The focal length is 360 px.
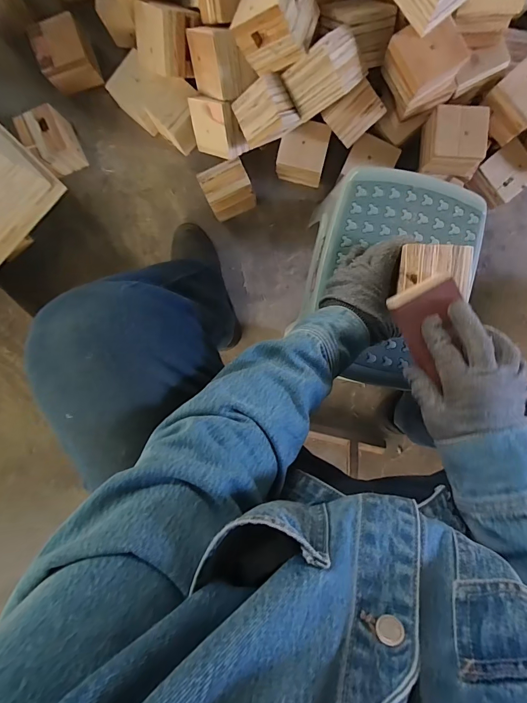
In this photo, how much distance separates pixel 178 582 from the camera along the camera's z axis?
22.0 cm

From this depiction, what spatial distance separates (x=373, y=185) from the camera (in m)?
0.503

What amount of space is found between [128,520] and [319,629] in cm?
13.0

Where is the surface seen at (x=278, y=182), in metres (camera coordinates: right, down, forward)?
(0.038, -0.391, 0.829)

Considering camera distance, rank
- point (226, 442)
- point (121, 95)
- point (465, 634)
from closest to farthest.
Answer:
point (465, 634), point (226, 442), point (121, 95)

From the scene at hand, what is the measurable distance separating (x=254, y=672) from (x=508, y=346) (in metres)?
0.361

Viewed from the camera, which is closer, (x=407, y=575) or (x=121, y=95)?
(x=407, y=575)

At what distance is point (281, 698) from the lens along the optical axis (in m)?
0.168

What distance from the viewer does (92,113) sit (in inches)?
33.98

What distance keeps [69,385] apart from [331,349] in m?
0.258

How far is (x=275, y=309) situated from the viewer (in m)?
0.836

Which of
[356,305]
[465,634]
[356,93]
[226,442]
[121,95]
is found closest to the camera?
[465,634]

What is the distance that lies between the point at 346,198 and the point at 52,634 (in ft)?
1.743

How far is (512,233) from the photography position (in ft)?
2.622

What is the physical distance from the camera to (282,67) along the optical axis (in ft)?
1.900

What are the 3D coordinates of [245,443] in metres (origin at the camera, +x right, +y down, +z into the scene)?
(-0.015, 0.081, 0.320)

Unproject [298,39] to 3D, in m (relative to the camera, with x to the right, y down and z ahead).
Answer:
(0.054, -0.469, 0.537)

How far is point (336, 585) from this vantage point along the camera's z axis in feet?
0.702

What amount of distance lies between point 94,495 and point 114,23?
0.970 meters

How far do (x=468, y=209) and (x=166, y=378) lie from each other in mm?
475

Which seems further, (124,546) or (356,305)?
(356,305)

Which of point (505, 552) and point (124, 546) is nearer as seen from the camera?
point (124, 546)

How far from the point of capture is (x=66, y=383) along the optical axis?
1.048ft
